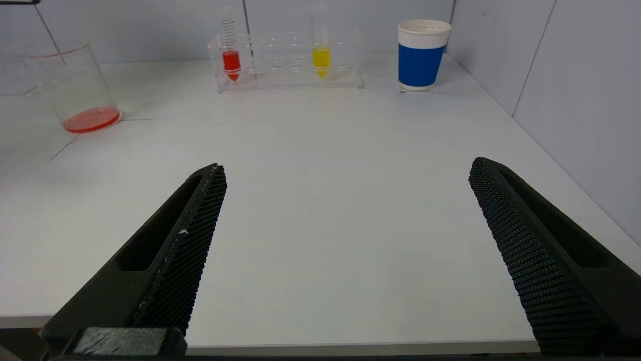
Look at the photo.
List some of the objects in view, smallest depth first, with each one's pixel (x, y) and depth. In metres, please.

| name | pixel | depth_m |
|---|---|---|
| clear plastic cup | [68, 74] | 0.399 |
| blue white paper cup | [422, 43] | 0.463 |
| test tube | [321, 56] | 0.517 |
| test tube | [231, 62] | 0.522 |
| clear test tube rack | [273, 60] | 0.617 |

